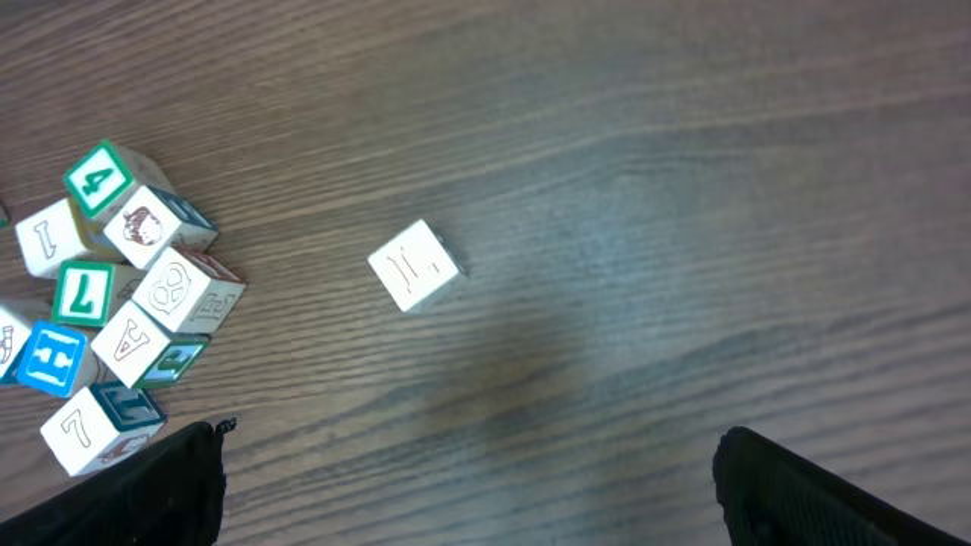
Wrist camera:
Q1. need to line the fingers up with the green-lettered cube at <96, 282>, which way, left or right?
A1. Confirmed: left.

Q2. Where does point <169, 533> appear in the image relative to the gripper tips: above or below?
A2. In the image, point <169, 533> is below the gripper tips.

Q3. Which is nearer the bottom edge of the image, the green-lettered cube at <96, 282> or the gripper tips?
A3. The gripper tips are nearer the bottom of the image than the green-lettered cube at <96, 282>.

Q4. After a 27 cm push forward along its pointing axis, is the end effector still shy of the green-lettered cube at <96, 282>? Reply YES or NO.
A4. NO

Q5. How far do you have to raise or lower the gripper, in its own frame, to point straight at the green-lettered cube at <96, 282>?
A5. You'd move 3.0 cm down.

